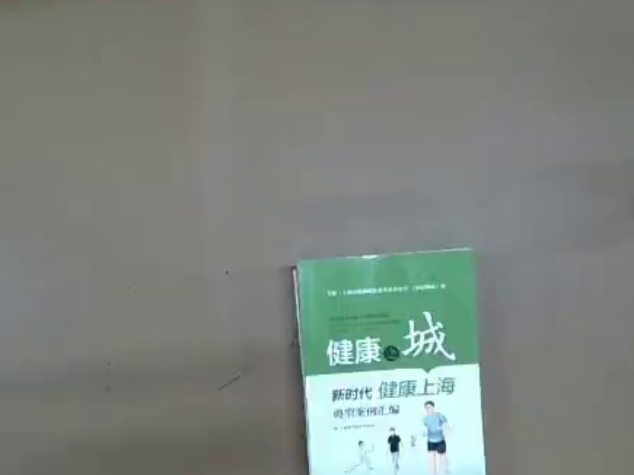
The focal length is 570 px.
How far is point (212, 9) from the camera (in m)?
0.58
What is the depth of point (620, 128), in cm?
59.4
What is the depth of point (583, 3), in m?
0.59
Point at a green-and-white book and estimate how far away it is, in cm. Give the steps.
Location: (391, 378)
Edge pixels: (302, 381), (479, 371)
Size in pixels = √((479 - 302)² + (381 - 371)²) = 177 px
Physical size ≈ 17.5 cm
Depth = focal length · physical size / size in pixels = 570 · 17.5 / 177 = 56.4 cm
